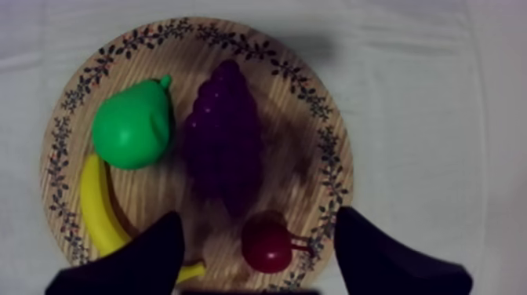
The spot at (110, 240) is 3.3 cm above the work surface.
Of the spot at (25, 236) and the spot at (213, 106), the spot at (25, 236) is lower.
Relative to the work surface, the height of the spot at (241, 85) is 2.8 cm.
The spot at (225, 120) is 4.0 cm above the work surface.
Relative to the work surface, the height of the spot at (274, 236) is 3.7 cm.
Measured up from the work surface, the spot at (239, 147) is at 4.1 cm.
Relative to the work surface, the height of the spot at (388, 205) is 0.0 cm.
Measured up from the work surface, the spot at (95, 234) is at 3.3 cm.
